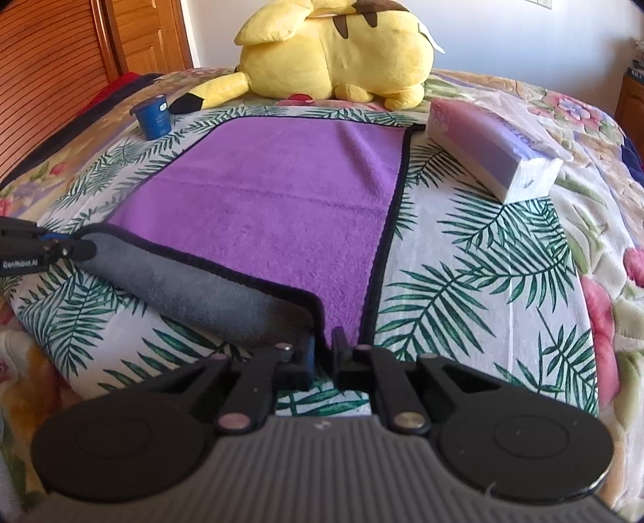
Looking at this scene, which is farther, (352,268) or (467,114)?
(467,114)

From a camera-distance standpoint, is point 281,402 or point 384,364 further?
point 281,402

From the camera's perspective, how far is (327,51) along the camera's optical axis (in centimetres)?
43.7

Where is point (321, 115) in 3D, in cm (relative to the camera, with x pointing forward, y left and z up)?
(39.8, 0.3, 21.6)

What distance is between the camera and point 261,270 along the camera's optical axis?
20.7cm

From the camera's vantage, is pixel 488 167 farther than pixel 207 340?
Yes

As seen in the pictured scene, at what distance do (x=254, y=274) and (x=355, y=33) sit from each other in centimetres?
47.0

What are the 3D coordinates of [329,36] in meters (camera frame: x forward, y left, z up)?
(0.424, -0.011, 0.411)

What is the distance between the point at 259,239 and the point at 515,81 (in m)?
0.792

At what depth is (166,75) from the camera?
2.397ft

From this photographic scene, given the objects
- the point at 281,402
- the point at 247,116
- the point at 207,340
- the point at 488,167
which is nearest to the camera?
the point at 281,402

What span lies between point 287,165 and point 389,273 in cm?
16.4

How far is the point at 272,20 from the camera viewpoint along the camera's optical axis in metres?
0.394

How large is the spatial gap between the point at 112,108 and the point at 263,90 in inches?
17.99

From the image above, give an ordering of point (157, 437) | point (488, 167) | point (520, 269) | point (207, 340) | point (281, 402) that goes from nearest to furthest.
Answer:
point (157, 437)
point (281, 402)
point (207, 340)
point (520, 269)
point (488, 167)

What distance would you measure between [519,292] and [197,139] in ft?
1.422

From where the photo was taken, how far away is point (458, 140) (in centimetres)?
28.5

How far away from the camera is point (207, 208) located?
25.8 cm

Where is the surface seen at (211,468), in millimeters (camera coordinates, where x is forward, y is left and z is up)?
(41, 20, -36)

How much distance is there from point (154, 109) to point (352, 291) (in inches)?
16.94

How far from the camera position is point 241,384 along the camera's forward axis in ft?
0.231

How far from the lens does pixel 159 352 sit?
0.169 meters

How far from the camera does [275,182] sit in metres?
0.277
